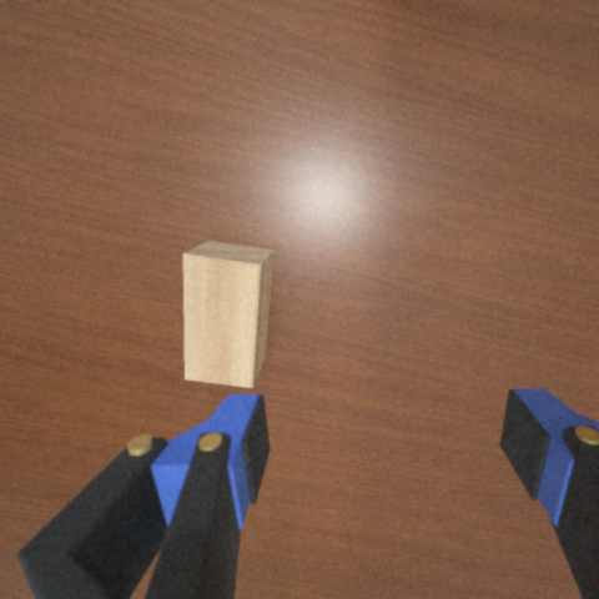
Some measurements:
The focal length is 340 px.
Prompt: how far is the block in front of gripper along the direction its pointing
(a) 49 mm (b) 101 mm
Response: (a)

Prompt: Tell me how the hand must move, in its own frame, to be at the spot at (154, 30).
(a) right 84 mm, up 117 mm, forward 77 mm (b) left 84 mm, up 117 mm, forward 77 mm (c) left 84 mm, down 117 mm, forward 77 mm (d) right 84 mm, down 117 mm, forward 77 mm
Response: (b)

Prompt: For the block, give the up-or-down offset from the gripper's boresight in the wrist image.
Response: Up 13 mm.

Prompt: Left/right offset of the block with respect to the end effector?
(a) left 59 mm (b) right 59 mm
Response: (a)

Prompt: Does reaching the spot at (55, 374) mean moving the hand left or right?
(a) right (b) left
Response: (b)

Prompt: fingertips to the spot at (55, 374), forward component along the gripper's axis only?
(a) 203 mm (b) 78 mm (c) 126 mm (d) 328 mm
Response: (b)

